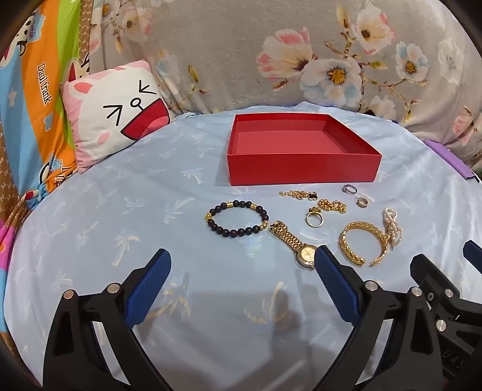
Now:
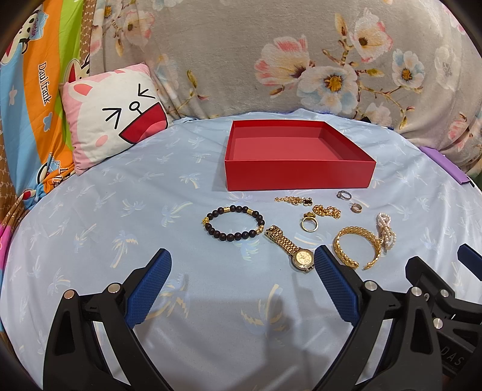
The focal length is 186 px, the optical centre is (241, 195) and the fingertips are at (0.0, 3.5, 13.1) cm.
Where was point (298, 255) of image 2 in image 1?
[303, 252]
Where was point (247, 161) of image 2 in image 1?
[250, 155]
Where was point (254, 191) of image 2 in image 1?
[258, 186]
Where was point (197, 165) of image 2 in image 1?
[200, 160]
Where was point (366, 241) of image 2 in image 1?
[372, 237]
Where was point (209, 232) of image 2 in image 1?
[212, 228]
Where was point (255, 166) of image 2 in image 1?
[258, 159]
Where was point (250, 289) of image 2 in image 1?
[254, 286]
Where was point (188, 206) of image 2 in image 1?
[191, 201]
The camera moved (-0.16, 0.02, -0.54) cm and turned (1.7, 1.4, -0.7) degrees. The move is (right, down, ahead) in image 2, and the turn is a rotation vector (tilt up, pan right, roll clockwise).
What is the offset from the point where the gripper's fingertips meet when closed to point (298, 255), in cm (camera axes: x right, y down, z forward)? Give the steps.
Same point in image 1: (303, 252)
Lens distortion: small
Corrected for the turn = (303, 252) rotated by (-1.7, -1.4, 0.7) degrees = (298, 258)
Shift in y = 258 - 255 = 3 px, too small to triangulate
Estimated depth: about 16.6 cm
Right of the camera: about 5.5 cm
Down from the camera: about 5.8 cm
Offset = (right, down, depth) - fingertips = (5.5, 5.8, 16.6) - (0.0, 3.5, 13.1) = (5.5, 2.3, 3.5) cm
Between the fingers? no
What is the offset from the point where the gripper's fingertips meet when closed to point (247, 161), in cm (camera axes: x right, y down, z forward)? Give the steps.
Same point in image 1: (250, 155)
Lens distortion: small
Corrected for the turn = (250, 155) rotated by (-1.7, -1.4, 0.7) degrees = (246, 161)
Shift in x = 246 - 247 = -1 px, too small to triangulate
Estimated depth: about 24.3 cm
Right of the camera = (x - centre x) * depth / focal length = (247 - 241) * 24.3 / 186 = 0.8 cm
Down from the camera = (y - centre y) * depth / focal length = (161 - 195) * 24.3 / 186 = -4.4 cm
Offset = (right, down, depth) - fingertips = (0.8, -4.4, 24.3) - (0.0, 3.5, 13.1) = (0.8, -7.9, 11.2) cm
Between the fingers? no
